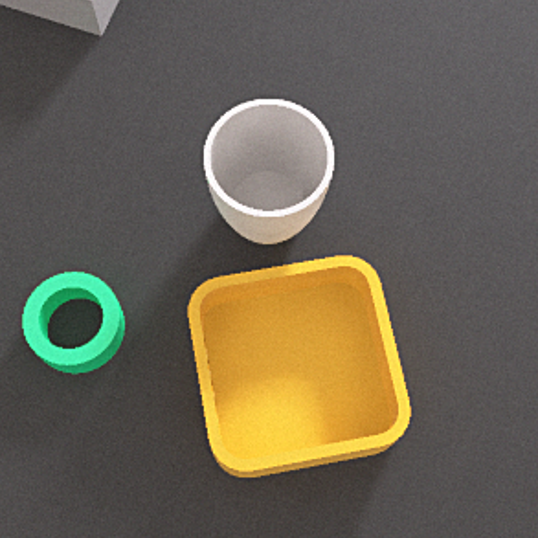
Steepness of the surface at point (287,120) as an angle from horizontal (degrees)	87°
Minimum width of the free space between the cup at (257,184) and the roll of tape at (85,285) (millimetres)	67 millimetres
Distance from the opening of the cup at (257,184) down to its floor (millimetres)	57 millimetres
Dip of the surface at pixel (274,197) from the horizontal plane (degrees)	0°
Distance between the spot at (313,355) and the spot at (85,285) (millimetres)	120 millimetres
